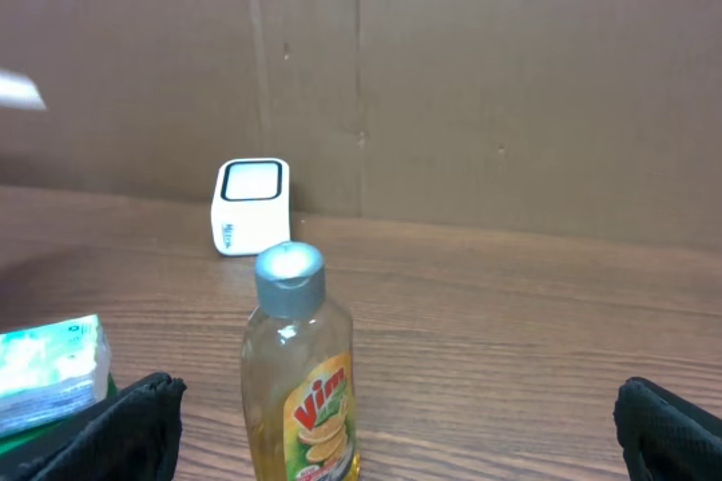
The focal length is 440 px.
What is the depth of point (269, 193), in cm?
53.6
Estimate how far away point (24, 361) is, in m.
0.205
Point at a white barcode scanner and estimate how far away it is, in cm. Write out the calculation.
Pixel: (250, 227)
Endpoints: (211, 208), (287, 205)
Span in the image = √((287 - 211)² + (208 - 205)²) = 76 px
Actual span ≈ 8.8 cm
Depth = focal length · actual span / span in the image = 440 · 8.8 / 76 = 50.9 cm
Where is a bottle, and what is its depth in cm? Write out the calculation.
Pixel: (296, 353)
Endpoints: (241, 365), (351, 359)
Span in the image = √((351 - 241)² + (365 - 359)²) = 110 px
Actual span ≈ 5.2 cm
Depth = focal length · actual span / span in the image = 440 · 5.2 / 110 = 20.8 cm
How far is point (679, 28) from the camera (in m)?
0.489
